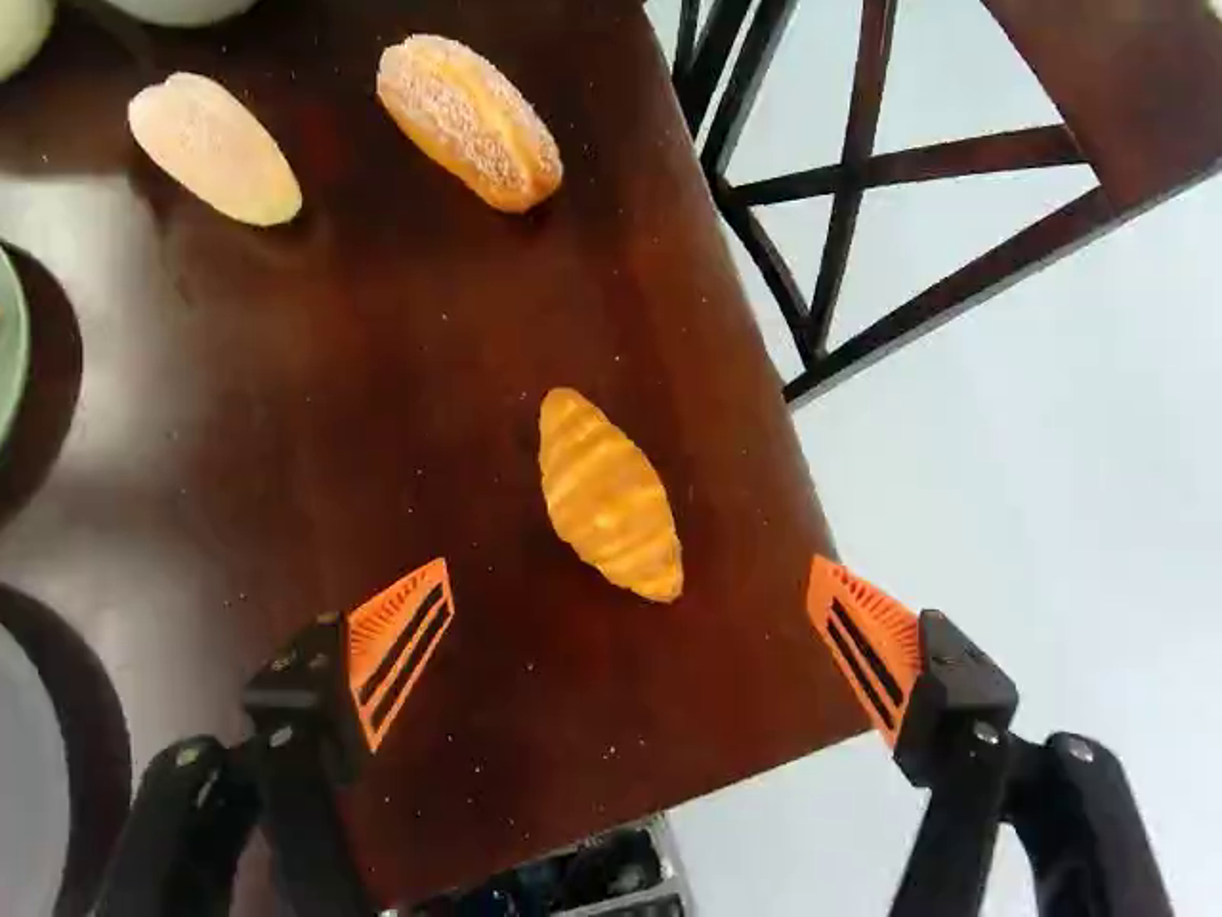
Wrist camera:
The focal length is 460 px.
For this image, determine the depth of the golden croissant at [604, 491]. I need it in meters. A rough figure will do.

approx. 0.25 meters

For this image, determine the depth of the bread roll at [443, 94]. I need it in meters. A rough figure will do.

approx. 0.27 meters

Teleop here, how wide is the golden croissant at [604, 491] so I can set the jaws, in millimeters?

approx. 68 millimeters

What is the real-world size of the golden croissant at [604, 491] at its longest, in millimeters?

approx. 119 millimeters

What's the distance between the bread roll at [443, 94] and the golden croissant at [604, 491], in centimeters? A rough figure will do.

approx. 25 centimeters

